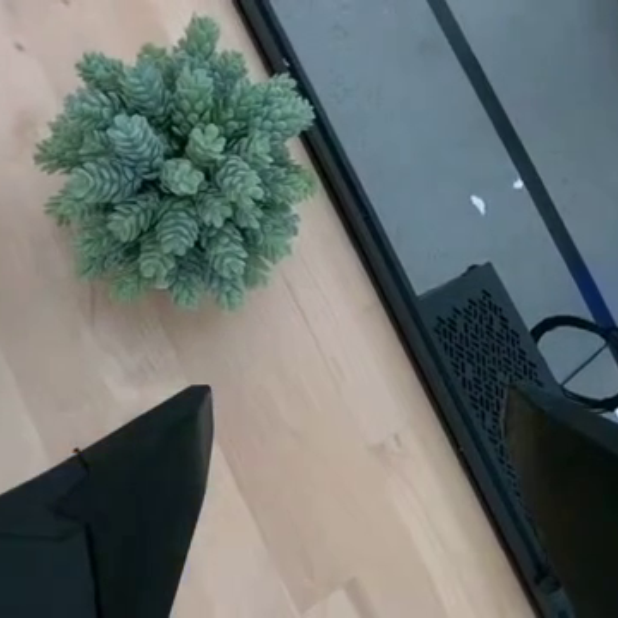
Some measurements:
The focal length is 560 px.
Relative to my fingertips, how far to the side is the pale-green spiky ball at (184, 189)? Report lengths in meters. left by 0.066 m
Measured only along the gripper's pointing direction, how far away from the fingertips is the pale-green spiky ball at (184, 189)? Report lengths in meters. 0.167 m
